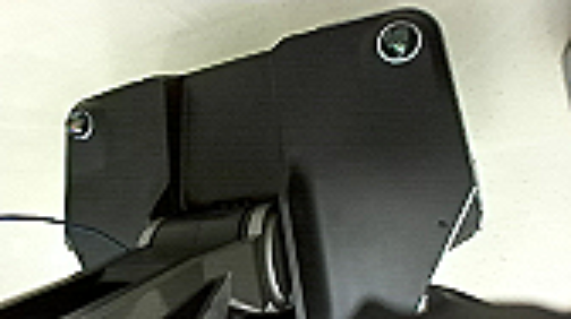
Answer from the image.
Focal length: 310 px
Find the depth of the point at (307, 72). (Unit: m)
~0.426 m
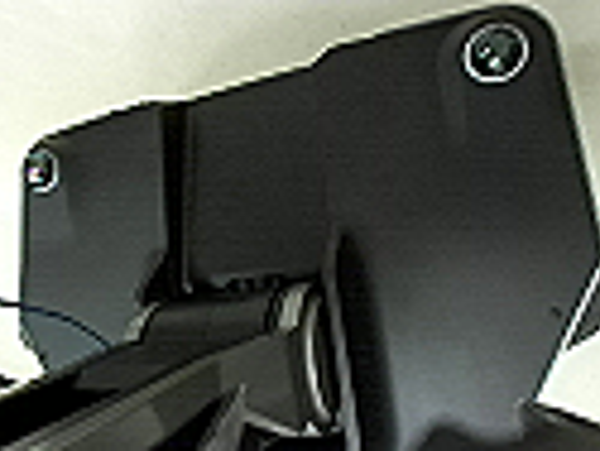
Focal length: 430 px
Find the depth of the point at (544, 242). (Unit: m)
~0.362 m
